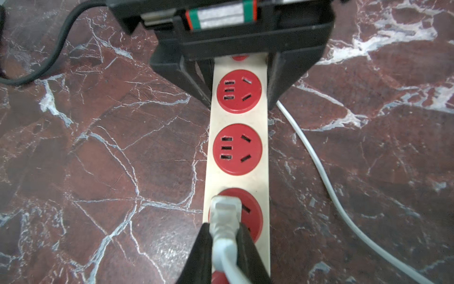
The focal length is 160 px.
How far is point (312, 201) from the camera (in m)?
0.132
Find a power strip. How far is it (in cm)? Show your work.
Location: (251, 115)
Opposite edges: (206, 164), (268, 163)
Span in the image = √((268 − 206)² + (164 − 163)²) = 62 px
Actual span ≈ 4.5 cm
Distance = focal length × actual span ÷ span in the image = 160 × 4.5 ÷ 62 = 11.6 cm
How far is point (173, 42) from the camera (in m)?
0.095
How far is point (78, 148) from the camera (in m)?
0.180
